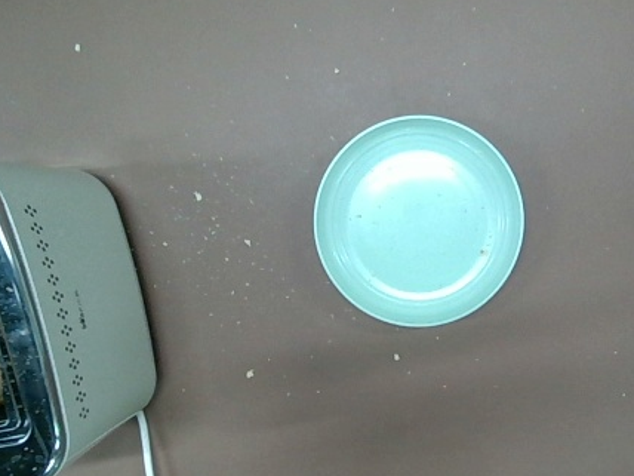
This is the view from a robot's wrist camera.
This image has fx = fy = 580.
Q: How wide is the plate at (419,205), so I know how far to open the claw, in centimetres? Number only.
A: 19.8
